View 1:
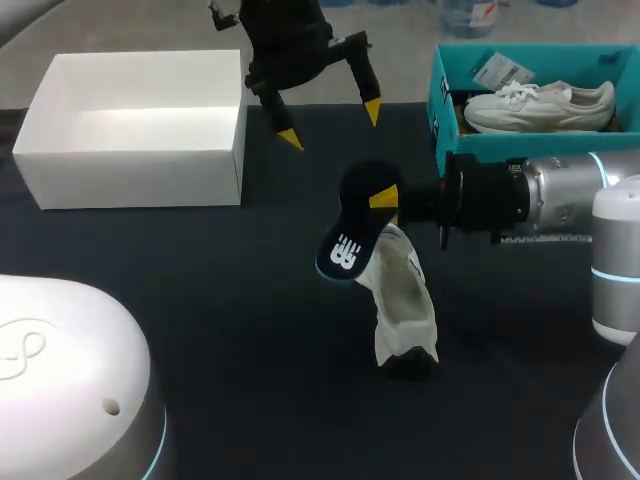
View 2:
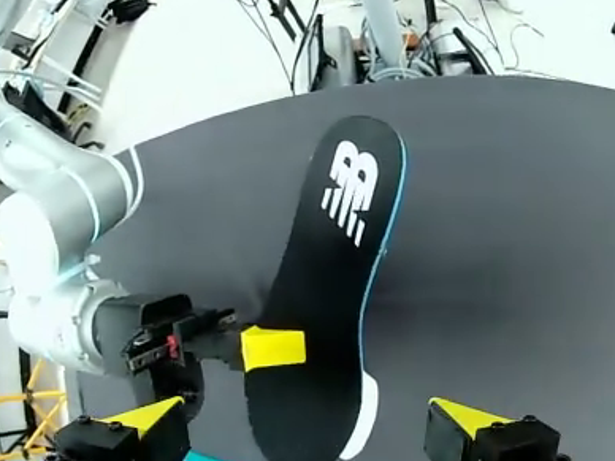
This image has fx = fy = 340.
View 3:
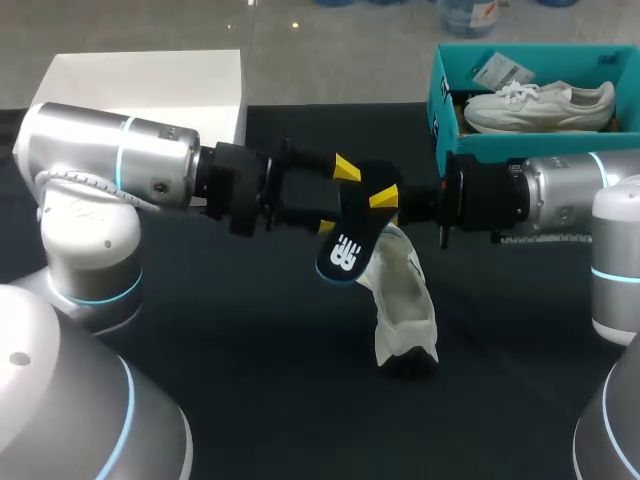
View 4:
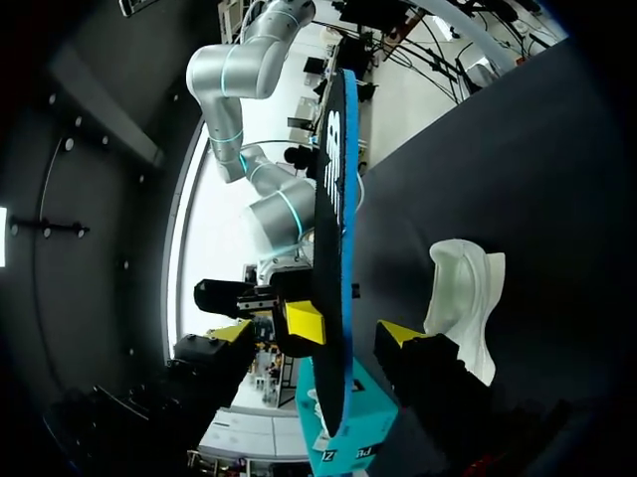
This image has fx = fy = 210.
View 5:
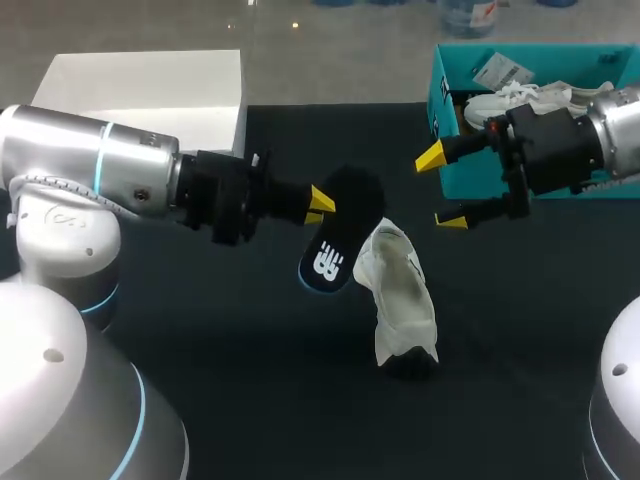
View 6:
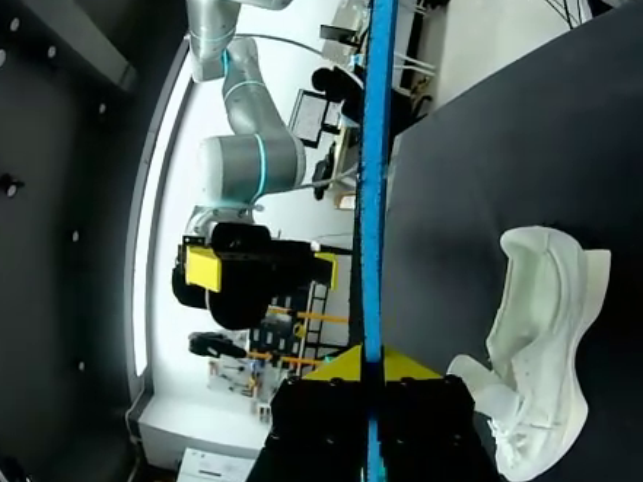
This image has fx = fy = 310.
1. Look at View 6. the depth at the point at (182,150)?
306.0 cm.
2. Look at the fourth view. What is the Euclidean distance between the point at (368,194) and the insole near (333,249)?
70.3 cm.
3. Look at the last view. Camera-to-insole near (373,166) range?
7.1 cm.
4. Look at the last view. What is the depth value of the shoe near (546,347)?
20.1 cm.
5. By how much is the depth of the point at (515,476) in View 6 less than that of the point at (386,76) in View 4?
203.6 cm.
